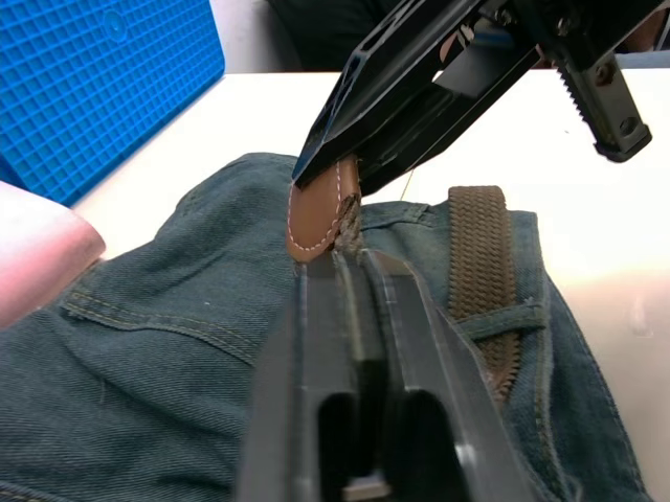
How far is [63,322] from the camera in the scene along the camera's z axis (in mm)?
163

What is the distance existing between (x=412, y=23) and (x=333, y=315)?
0.278ft

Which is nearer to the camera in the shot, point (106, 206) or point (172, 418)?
point (172, 418)

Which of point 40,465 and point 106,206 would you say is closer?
point 40,465

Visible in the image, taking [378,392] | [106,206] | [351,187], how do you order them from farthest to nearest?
[106,206] → [351,187] → [378,392]

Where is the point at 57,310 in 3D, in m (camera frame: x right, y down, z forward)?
(-0.114, 0.025, 0.167)

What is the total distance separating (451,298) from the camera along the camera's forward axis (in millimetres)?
158

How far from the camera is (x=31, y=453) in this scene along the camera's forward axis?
0.128 m

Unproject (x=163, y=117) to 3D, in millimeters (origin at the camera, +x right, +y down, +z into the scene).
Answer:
(-210, -162, 503)

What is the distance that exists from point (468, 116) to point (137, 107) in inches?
17.77

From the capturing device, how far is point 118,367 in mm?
144

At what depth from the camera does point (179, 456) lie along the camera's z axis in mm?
134

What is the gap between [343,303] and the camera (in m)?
0.068

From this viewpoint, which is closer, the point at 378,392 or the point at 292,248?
the point at 378,392

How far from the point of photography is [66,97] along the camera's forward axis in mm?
394

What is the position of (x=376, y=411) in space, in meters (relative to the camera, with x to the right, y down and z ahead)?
(0.006, 0.024, 0.062)

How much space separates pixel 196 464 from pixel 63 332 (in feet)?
0.250

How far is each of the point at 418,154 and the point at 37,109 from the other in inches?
15.82

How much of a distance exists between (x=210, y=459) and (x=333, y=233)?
88 millimetres

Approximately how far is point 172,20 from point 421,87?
0.483 m

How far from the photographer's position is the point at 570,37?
4.21 inches

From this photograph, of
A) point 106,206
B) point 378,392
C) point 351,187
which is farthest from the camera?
point 106,206

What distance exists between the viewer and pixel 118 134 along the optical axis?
45.1 centimetres
